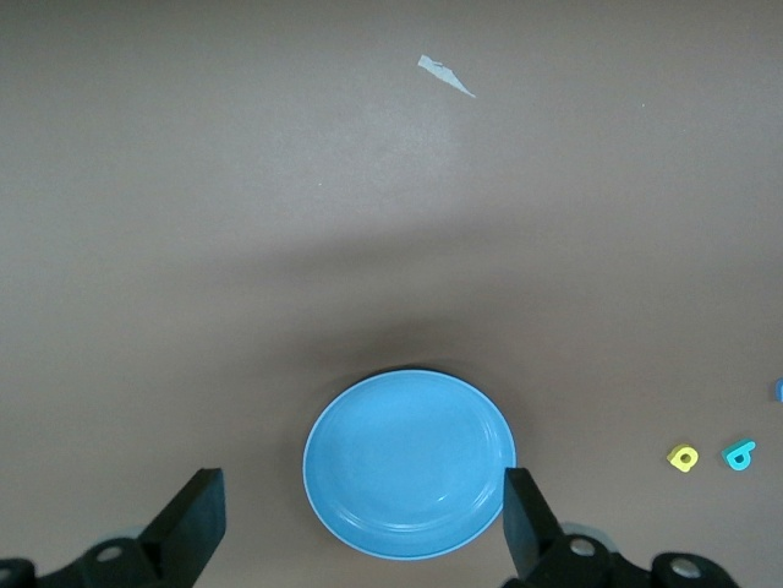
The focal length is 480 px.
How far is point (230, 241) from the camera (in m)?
0.410
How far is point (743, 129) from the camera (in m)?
0.410
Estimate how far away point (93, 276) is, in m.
0.411
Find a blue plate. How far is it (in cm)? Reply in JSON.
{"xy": [409, 453], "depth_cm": 45.6}
